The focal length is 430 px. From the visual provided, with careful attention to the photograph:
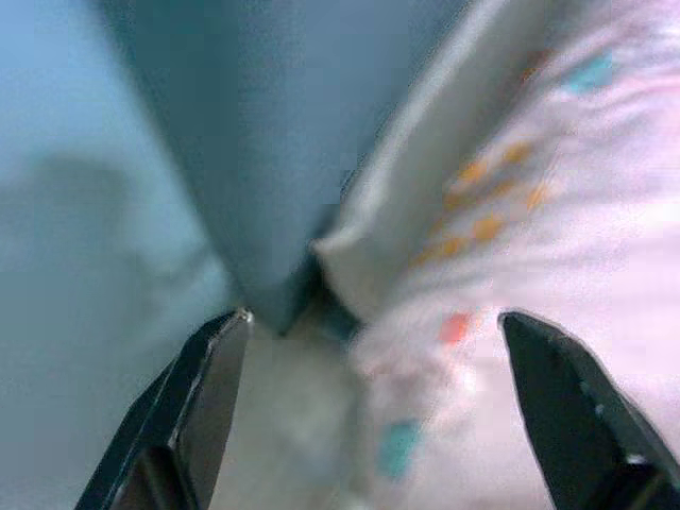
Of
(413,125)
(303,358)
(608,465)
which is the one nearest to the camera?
(608,465)

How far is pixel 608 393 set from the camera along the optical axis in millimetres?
77

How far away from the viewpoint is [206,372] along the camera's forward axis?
0.083 m

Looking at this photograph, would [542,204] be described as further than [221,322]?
Yes

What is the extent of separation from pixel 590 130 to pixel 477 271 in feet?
0.295

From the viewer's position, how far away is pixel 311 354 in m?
0.818

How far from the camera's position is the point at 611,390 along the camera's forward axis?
0.078m

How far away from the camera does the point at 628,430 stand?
0.231 ft

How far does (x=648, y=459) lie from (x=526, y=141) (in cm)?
19.7

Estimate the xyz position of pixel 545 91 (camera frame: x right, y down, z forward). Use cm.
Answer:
(11.2, -9.0, 23.8)

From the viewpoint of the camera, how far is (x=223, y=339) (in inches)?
3.76

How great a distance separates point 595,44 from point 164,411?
27.4 centimetres

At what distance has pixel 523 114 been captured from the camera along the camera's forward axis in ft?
0.799

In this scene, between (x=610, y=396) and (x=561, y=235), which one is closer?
(x=610, y=396)

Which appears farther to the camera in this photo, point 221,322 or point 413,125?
point 413,125

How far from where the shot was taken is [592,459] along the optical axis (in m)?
0.075

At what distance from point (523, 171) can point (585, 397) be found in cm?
16.8

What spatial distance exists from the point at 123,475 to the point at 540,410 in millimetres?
82

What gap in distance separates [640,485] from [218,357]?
0.078 metres

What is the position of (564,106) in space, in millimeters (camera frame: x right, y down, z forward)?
(116, -77, 225)

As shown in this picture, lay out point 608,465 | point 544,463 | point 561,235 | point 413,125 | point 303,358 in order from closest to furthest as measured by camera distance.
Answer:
point 608,465
point 544,463
point 561,235
point 413,125
point 303,358

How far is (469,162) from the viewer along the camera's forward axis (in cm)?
27.1

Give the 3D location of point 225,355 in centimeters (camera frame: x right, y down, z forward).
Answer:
(-2.6, 2.3, 9.6)
